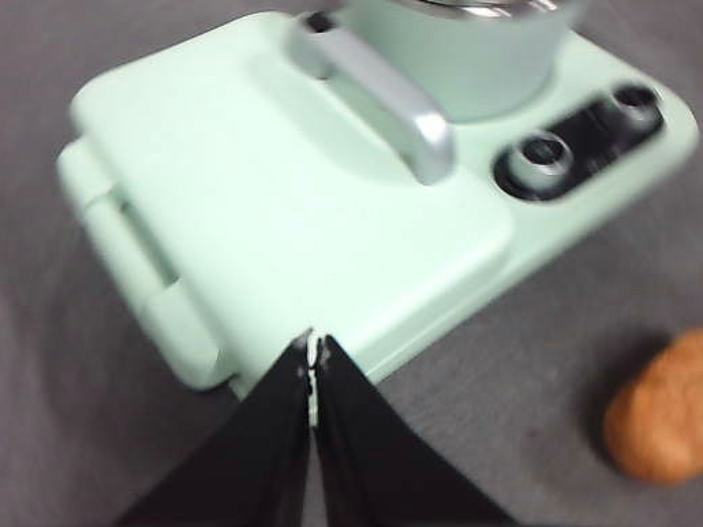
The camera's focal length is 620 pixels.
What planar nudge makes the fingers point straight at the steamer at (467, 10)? 87mm to the right and 54mm up
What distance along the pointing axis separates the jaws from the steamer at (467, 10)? 254mm
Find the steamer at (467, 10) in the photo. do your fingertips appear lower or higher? lower
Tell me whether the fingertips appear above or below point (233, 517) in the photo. above
